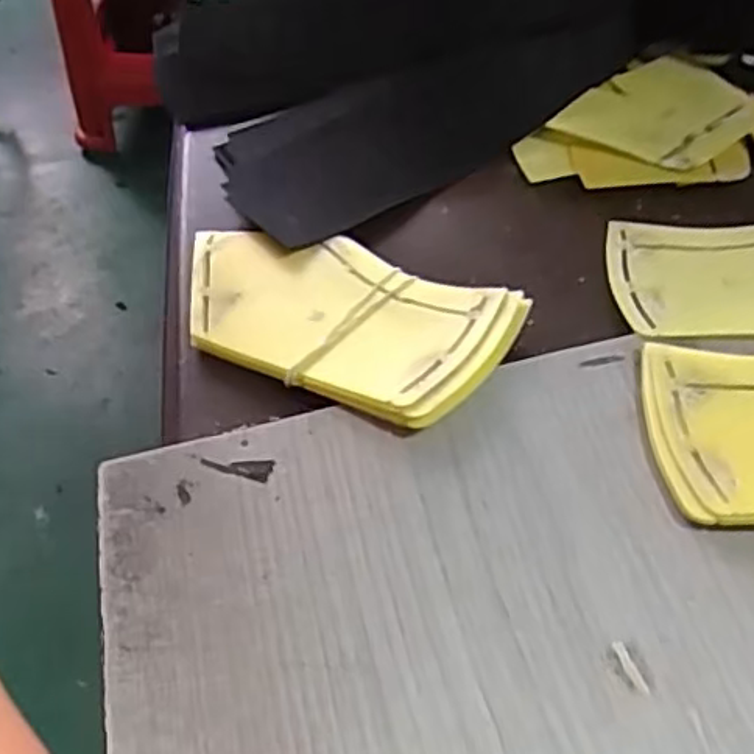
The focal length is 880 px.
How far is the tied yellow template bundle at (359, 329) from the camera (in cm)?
35.8
